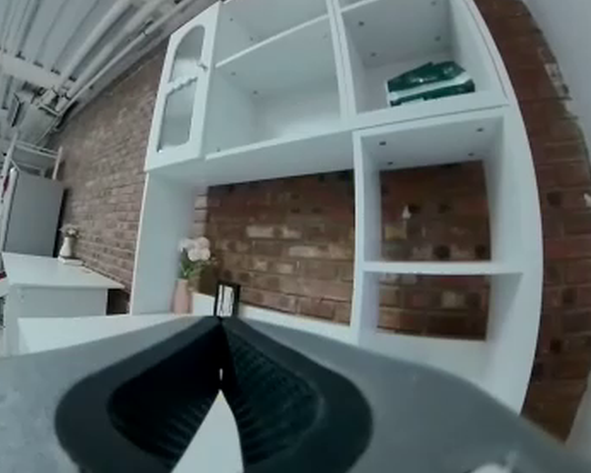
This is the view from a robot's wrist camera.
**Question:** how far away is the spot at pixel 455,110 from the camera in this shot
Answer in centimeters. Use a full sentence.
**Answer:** In camera coordinates, the spot at pixel 455,110 has a depth of 42.1 cm.

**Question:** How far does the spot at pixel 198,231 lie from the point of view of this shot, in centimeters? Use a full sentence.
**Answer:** From where the picture was taken, the spot at pixel 198,231 is about 111.3 cm away.

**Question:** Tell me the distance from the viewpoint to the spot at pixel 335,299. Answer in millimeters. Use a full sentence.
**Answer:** The camera is separated from the spot at pixel 335,299 by 834 mm.

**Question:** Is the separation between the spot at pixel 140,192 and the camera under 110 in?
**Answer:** Yes.

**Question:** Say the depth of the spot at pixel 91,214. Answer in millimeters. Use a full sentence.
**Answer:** In this image, the depth of the spot at pixel 91,214 is roughly 1693 mm.

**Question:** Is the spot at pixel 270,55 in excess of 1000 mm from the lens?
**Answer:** No.

